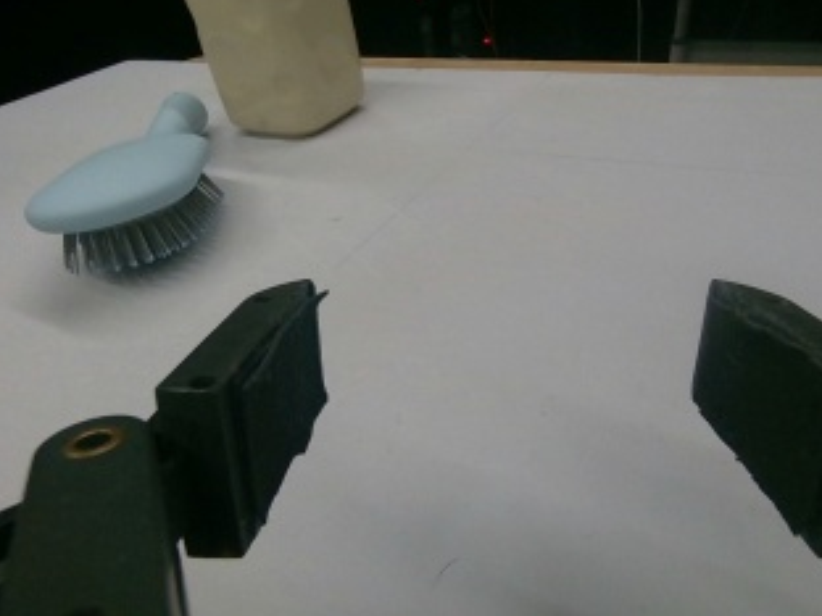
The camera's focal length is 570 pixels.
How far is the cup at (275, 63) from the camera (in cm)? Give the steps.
Actual span ≈ 9.6 cm
Opposite edges: (209, 63), (359, 63)
Span in pixels = 359 − 209 = 150 px
Depth = focal length × actual span ÷ span in pixels = 570 × 9.6 ÷ 150 = 36.5 cm
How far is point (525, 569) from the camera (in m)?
0.136
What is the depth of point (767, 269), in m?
0.216
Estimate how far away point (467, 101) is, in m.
0.408
